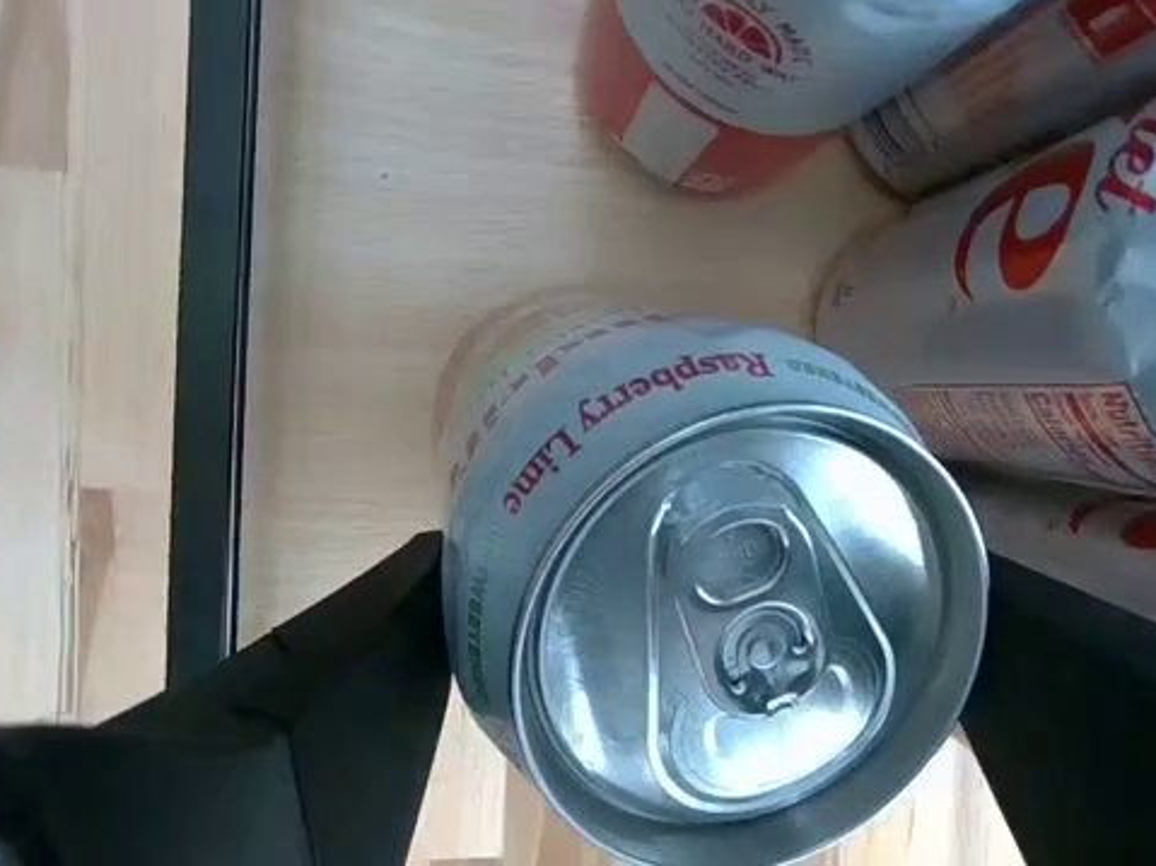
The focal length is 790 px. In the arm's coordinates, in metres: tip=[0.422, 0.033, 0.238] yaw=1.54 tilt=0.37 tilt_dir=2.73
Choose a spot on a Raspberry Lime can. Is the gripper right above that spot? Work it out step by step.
Raspberry Lime can: pixel (710, 589)
Where the gripper would land: (713, 564)
Offset right in the image ≈ -0.006 m
Offset up in the image ≈ 0.003 m
Image right, in the arm's axes = (cos(yaw), sin(yaw)) = (cos(1.54), sin(1.54)) = (0.031, 1.000)
Image up, in the arm's axes = (-sin(yaw), cos(yaw)) = (-1.000, 0.031)
Move = offset right * image right + offset up * image up = -0.006 * (0.031, 1.000) + 0.003 * (-1.000, 0.031) = (-0.003, -0.006) m
New position = tip + move = (0.422, 0.033) + (-0.003, -0.006) = (0.419, 0.027) m
Distance to move = sqrt((-0.003)^2 + (-0.006)^2) = 0.007 m
Lined up (within 0.02 m)? 0.007 < 0.02, so yes
